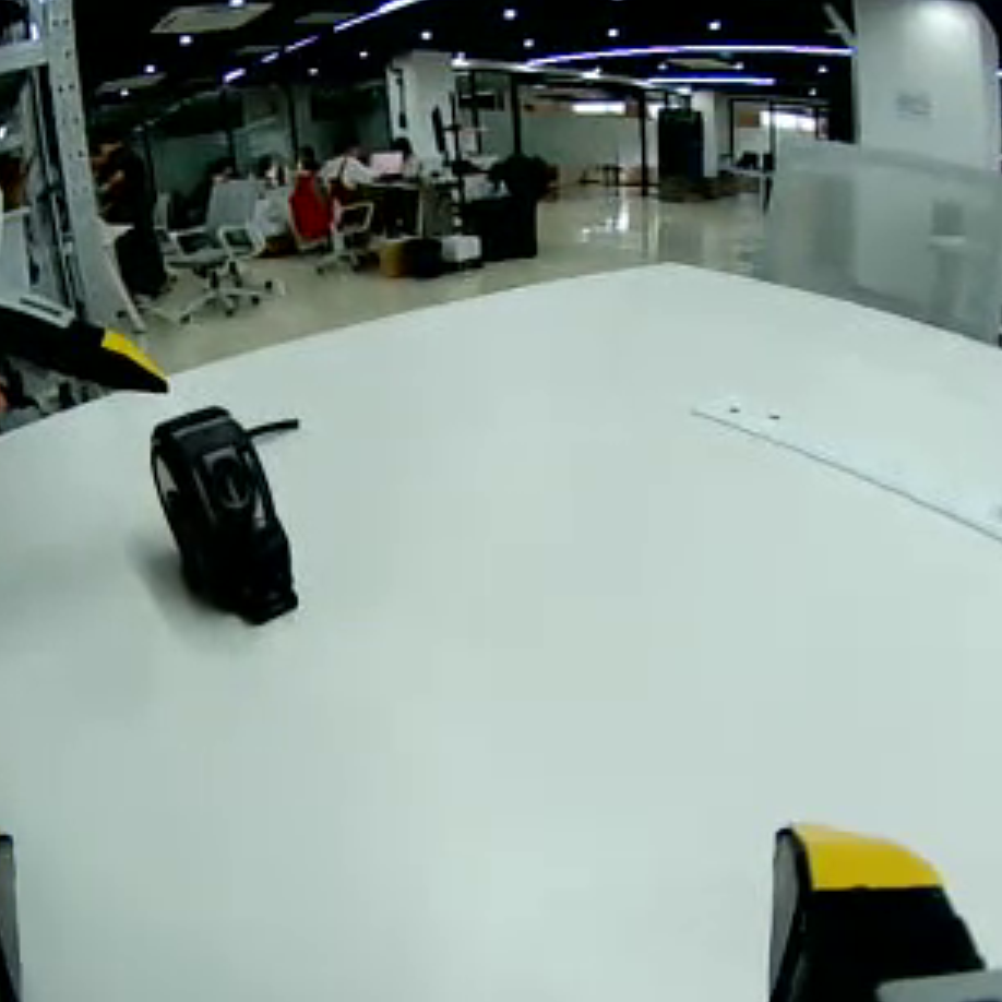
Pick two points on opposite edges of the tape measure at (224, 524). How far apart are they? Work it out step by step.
True size ≈ 9.9 cm
Endpoints: (224, 410), (224, 610)
Size in pixels = 610 - 410 = 200 px
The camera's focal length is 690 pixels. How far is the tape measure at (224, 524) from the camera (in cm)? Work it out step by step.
Distance from the camera = focal length × true size / size in pixels = 690 × 9.9 / 200 = 34.2 cm
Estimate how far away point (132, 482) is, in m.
0.477
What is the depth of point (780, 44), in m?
4.465
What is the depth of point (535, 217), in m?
5.093
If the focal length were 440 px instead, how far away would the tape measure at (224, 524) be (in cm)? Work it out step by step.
Distance from the camera = focal length × true size / size in pixels = 440 × 9.9 / 200 = 21.8 cm
